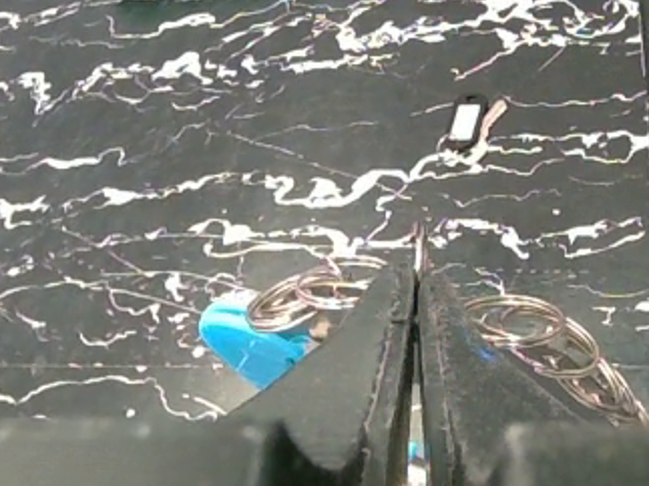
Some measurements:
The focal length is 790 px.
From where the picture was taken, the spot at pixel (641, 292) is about 38.5cm away.
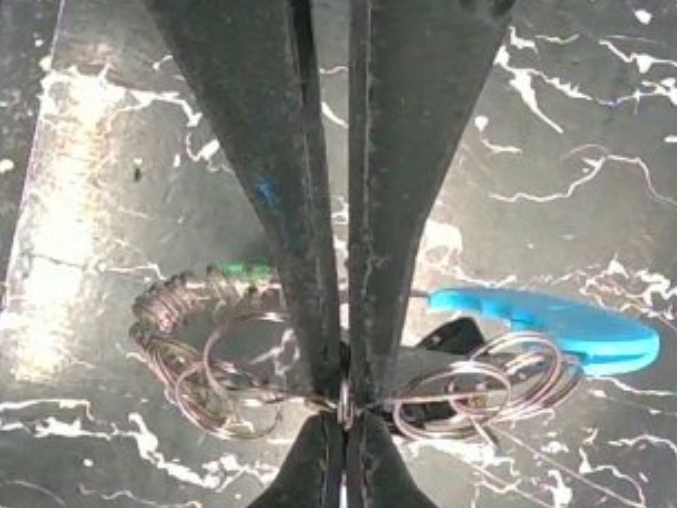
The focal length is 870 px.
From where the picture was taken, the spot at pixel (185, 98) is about 40.3cm away.
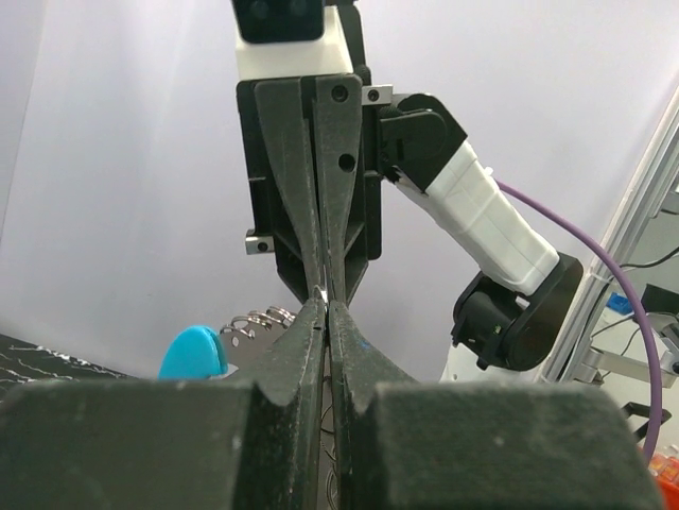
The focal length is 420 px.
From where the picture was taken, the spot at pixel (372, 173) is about 22.9cm away.
